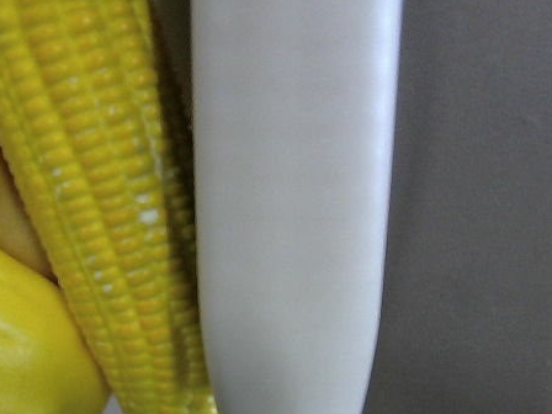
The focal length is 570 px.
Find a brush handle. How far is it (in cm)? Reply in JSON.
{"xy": [295, 65], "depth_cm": 10.1}
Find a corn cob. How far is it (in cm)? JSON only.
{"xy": [64, 60], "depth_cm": 12.8}
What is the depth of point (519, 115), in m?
0.187
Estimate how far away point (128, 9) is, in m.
0.129
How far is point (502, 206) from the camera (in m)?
0.196
